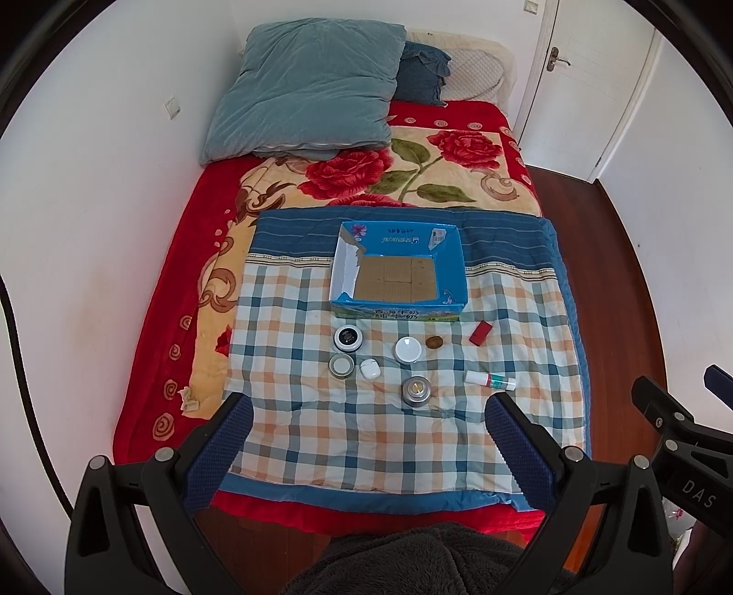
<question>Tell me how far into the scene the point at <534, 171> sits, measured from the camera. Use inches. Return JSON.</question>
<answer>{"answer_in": 67.6}</answer>
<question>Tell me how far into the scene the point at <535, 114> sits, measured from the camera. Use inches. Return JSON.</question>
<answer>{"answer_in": 51.1}</answer>
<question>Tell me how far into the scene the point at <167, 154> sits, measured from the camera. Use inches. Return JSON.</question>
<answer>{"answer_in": 31.4}</answer>
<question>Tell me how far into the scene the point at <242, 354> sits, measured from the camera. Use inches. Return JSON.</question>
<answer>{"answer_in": 29.0}</answer>
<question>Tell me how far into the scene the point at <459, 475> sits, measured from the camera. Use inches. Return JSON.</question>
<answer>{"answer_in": 22.8}</answer>
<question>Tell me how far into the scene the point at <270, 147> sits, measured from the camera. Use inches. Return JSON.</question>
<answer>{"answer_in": 39.9}</answer>
